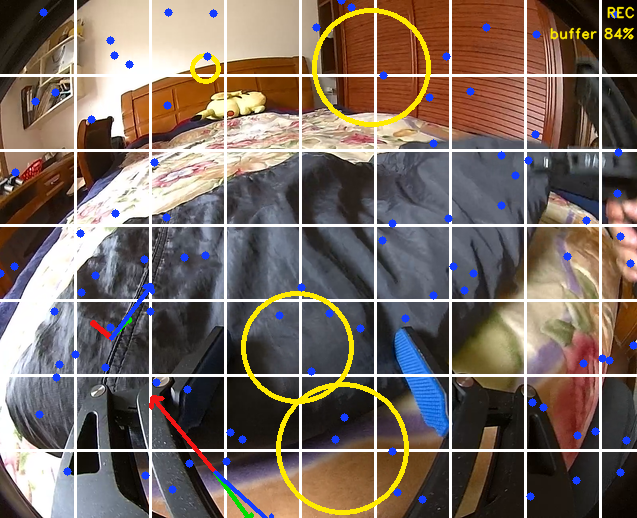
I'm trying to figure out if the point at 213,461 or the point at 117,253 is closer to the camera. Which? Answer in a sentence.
The point at 213,461 is closer.
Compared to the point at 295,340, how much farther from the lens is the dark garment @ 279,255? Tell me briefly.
Roughly 4.0 centimetres.
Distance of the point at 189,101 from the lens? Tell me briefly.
Close to 125.4 centimetres.
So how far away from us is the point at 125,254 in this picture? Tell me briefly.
Approximately 16.9 centimetres.
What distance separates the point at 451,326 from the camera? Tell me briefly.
Maybe 11.6 centimetres.
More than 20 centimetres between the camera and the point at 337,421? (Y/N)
N.
